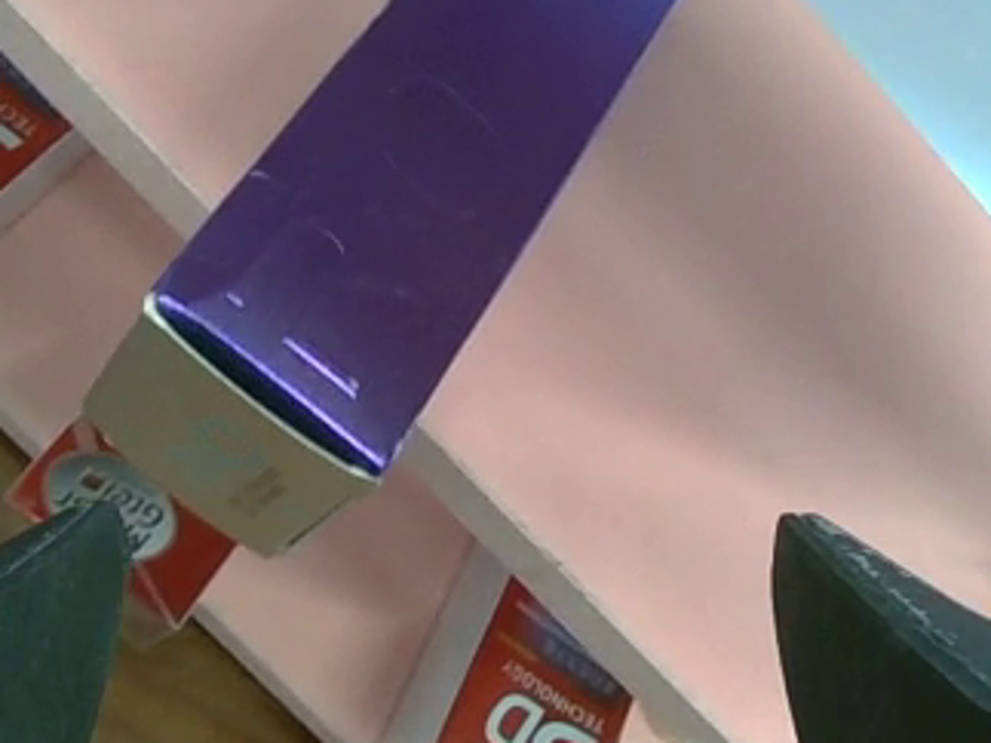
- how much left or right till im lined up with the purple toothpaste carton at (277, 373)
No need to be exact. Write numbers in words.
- left twenty-two millimetres
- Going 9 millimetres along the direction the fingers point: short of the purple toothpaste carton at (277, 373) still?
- yes
